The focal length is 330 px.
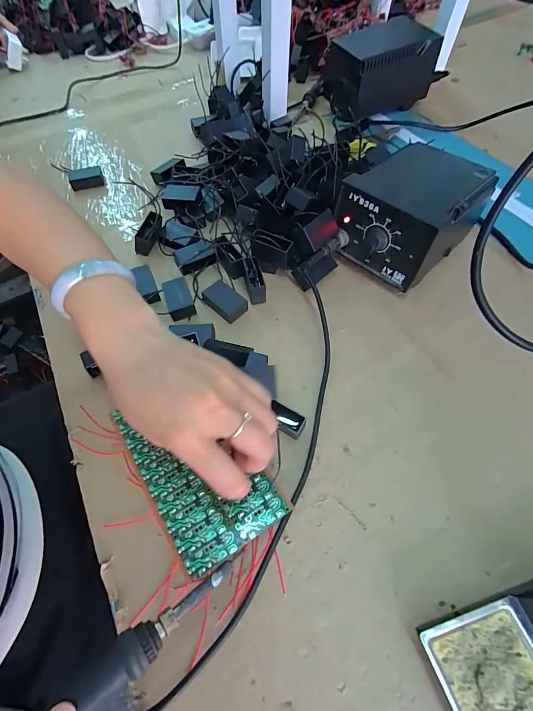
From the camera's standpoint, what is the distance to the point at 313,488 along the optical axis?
0.283 meters

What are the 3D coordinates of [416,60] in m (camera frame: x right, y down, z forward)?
(0.229, -0.456, 0.547)

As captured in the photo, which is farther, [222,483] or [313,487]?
[313,487]

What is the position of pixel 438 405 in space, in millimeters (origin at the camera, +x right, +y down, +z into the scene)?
(158, 49, 322)

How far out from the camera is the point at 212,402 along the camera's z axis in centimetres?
19.2

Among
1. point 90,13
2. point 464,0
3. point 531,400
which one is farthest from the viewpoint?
point 90,13

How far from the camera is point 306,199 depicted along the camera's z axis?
15.08 inches

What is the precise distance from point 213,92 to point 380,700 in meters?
0.769

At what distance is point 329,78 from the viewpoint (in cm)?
60.8

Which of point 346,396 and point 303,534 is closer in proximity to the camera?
point 303,534

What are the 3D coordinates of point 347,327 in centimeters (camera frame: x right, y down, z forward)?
(8.5, -2.8, 36.6)

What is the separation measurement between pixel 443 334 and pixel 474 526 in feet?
0.603

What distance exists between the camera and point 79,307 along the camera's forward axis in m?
0.227

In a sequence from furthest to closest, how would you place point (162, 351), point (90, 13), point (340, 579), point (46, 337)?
point (90, 13) → point (46, 337) → point (340, 579) → point (162, 351)

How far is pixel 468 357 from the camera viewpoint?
34.8 centimetres

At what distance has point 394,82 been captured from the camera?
0.564 metres

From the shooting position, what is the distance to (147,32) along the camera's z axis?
31.23 inches

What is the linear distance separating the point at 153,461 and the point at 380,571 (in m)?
0.199

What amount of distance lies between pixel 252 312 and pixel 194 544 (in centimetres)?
24.1

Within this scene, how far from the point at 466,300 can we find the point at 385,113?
0.416 meters

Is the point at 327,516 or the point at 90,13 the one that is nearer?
the point at 327,516

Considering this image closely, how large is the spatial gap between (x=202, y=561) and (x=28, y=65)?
1.086 metres

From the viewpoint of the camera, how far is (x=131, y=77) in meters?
0.689
